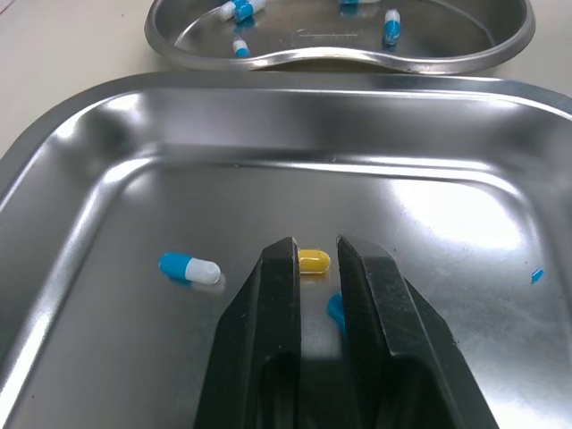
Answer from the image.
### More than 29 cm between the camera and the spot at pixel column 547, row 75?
No.

